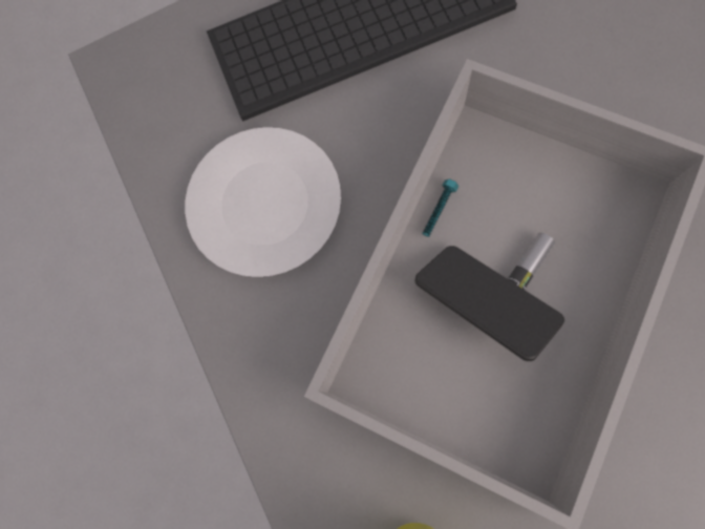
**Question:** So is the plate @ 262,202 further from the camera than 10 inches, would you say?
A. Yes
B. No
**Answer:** A. Yes

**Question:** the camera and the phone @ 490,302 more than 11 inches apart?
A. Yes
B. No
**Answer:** A. Yes

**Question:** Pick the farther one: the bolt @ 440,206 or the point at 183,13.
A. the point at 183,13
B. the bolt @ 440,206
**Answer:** A. the point at 183,13

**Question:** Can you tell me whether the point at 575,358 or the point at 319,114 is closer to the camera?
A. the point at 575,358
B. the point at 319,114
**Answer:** A. the point at 575,358

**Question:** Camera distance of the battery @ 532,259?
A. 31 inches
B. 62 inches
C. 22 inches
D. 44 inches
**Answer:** C. 22 inches

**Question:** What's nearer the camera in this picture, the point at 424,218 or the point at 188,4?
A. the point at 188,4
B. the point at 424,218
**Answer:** B. the point at 424,218

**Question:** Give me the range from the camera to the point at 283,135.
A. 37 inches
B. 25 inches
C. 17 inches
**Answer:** B. 25 inches

